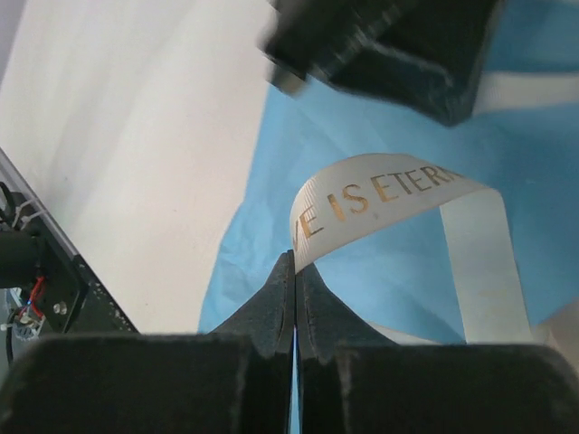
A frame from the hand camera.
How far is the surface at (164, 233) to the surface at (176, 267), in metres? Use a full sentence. The direct distance between the surface at (164, 233) and the surface at (176, 267) works out to 0.032 metres.
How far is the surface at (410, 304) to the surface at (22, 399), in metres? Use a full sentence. The direct distance between the surface at (410, 304) and the surface at (22, 399) works out to 0.202 metres.
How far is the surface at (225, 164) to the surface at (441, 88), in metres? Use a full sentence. The direct distance between the surface at (225, 164) and the surface at (441, 88) works out to 0.186 metres.
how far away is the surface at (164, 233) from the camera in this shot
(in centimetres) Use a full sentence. The surface at (164, 233) has a depth from the camera of 33.7 centimetres.
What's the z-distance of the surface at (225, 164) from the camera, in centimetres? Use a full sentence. The camera is separated from the surface at (225, 164) by 30.0 centimetres.
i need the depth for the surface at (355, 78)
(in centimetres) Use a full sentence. The estimated depth of the surface at (355, 78) from the camera is 13.9 centimetres.
